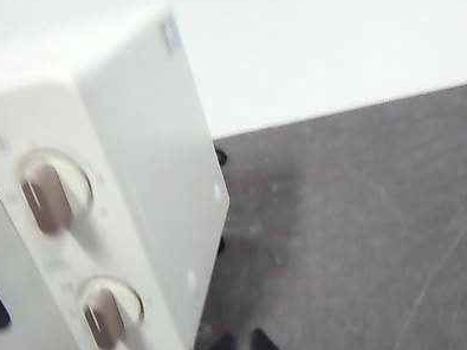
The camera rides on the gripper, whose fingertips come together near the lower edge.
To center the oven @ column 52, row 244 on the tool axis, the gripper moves 9.9 centimetres to the left and 4.2 centimetres down.
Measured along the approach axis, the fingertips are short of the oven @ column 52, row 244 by 15.3 centimetres.
